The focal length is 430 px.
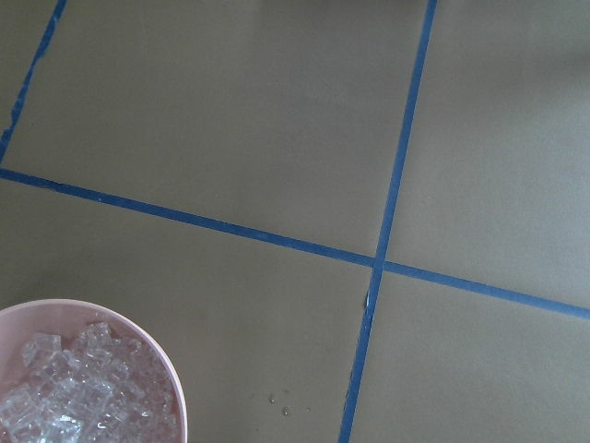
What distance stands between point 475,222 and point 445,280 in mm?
69

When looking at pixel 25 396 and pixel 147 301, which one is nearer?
pixel 25 396

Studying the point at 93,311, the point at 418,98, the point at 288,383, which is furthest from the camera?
the point at 418,98

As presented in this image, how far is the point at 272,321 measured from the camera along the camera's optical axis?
0.416 metres

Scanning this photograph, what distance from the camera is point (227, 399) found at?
400 millimetres

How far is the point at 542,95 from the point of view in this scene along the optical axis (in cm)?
47.7

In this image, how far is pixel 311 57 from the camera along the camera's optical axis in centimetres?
47.2

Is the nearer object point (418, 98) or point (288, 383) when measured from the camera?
point (288, 383)

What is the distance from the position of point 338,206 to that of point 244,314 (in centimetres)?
14.4

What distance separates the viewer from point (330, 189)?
44.4 cm

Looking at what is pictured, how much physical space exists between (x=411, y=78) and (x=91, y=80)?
347mm

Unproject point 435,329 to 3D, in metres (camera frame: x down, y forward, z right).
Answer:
(0.109, 0.422, 0.138)

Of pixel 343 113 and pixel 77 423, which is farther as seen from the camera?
pixel 343 113

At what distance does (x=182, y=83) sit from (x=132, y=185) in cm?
12.2

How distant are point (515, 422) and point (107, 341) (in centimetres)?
38.8

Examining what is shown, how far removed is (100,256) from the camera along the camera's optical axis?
0.420 meters

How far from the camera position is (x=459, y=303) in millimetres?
428

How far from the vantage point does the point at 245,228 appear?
43.2cm

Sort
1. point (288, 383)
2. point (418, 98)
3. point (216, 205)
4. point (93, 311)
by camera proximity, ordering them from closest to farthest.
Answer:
point (93, 311), point (288, 383), point (216, 205), point (418, 98)

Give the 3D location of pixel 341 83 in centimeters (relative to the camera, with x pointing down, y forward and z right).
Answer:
(-15.0, 46.7, 5.0)

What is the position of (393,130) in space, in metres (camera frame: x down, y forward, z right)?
(-0.096, 0.460, 0.105)

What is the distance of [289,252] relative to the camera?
1.409 ft

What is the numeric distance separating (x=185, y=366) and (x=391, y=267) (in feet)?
0.730
